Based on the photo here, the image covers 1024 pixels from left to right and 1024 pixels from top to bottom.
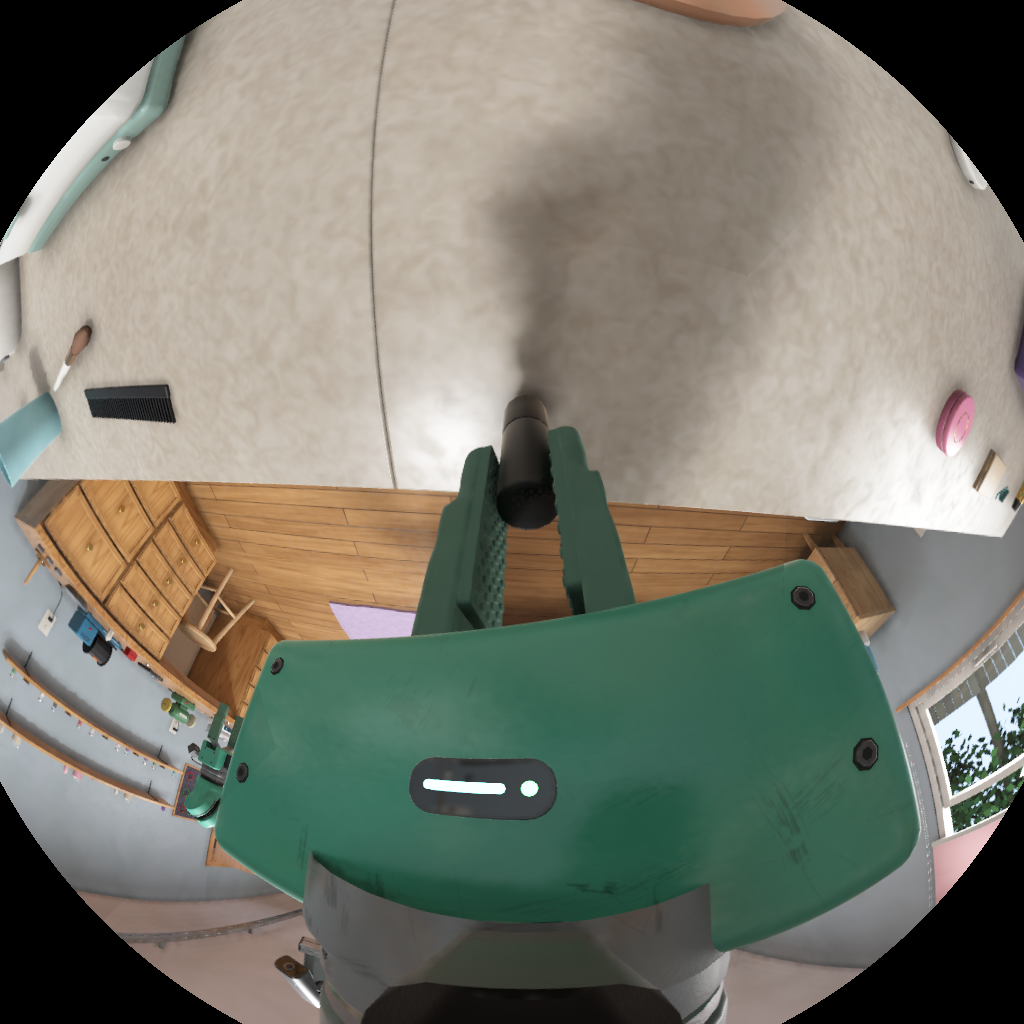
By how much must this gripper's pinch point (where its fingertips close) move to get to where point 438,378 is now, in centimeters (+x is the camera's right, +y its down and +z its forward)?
(-4.2, -3.5, 1.4)

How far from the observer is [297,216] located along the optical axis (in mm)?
99

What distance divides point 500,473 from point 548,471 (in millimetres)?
17

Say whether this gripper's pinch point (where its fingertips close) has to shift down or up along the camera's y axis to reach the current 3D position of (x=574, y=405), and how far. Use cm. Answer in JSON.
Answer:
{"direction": "up", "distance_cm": 2.4}

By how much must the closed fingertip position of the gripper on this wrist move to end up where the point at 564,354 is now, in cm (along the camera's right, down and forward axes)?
(1.8, -4.4, 0.5)

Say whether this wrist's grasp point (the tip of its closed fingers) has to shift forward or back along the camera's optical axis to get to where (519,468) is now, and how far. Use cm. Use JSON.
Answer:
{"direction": "back", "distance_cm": 3.4}

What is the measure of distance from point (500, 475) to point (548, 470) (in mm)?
16

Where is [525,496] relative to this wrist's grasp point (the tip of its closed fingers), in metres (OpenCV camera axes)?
(-0.002, 0.024, -0.036)

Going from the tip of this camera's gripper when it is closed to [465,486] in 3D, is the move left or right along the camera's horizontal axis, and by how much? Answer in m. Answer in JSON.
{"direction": "left", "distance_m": 0.021}

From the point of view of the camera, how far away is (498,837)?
2.7cm

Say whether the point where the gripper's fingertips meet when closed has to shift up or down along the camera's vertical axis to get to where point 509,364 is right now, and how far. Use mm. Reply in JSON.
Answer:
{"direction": "up", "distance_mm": 40}

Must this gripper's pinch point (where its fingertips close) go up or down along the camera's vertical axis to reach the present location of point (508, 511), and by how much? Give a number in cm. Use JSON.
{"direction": "down", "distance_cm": 2.9}

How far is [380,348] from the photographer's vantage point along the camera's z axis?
0.147 m

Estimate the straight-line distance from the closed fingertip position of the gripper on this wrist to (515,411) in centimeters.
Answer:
1.6

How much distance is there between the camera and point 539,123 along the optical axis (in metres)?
0.078

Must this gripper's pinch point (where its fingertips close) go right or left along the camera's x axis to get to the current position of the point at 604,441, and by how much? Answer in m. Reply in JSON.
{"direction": "right", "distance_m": 0.043}

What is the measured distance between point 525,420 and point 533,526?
46 mm

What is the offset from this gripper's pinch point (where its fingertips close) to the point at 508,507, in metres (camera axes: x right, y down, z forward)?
(-0.007, 0.027, -0.033)

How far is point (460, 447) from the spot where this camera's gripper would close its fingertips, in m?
0.052

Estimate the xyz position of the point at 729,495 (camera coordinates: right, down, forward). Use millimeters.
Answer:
(141, -11, 195)
